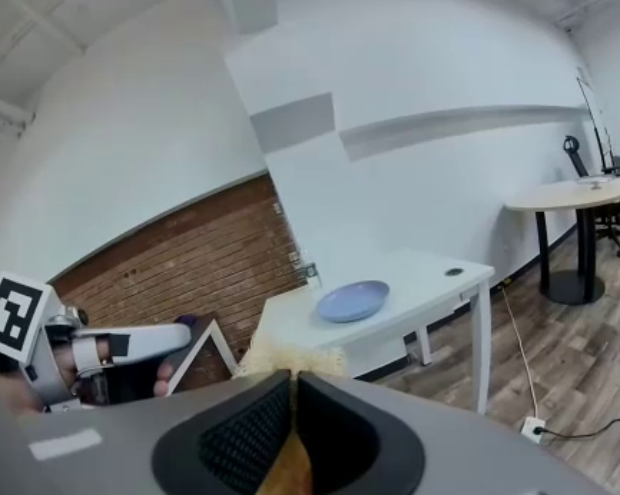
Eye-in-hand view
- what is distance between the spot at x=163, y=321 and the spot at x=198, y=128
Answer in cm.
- 121 cm.
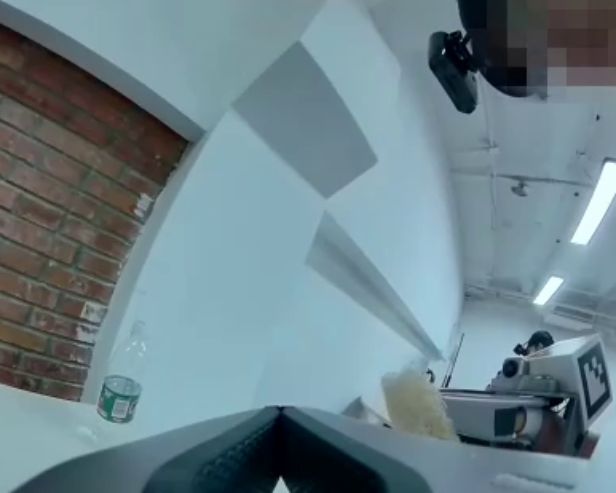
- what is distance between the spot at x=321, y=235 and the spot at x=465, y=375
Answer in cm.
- 420 cm.
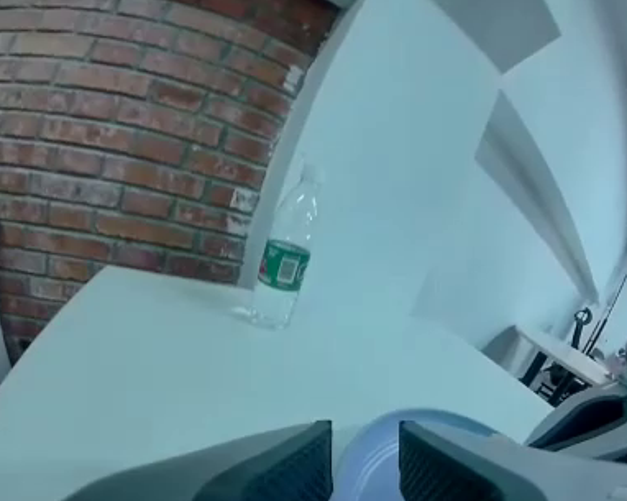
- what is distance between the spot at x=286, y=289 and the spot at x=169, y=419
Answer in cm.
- 21 cm.
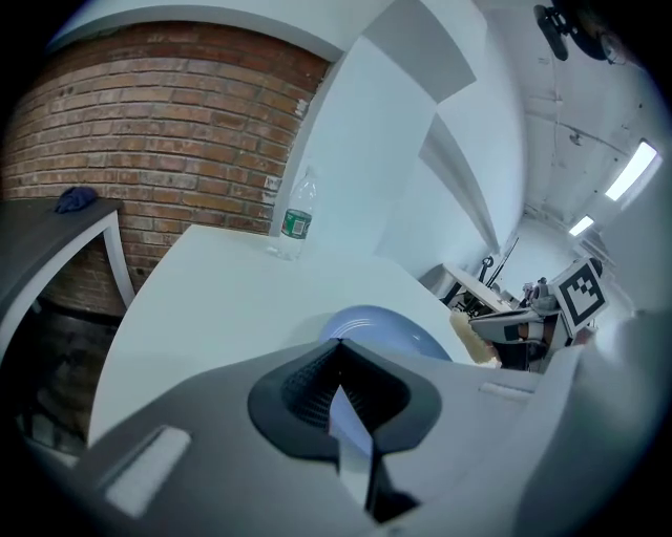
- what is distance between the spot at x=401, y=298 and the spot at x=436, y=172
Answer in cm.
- 94 cm.
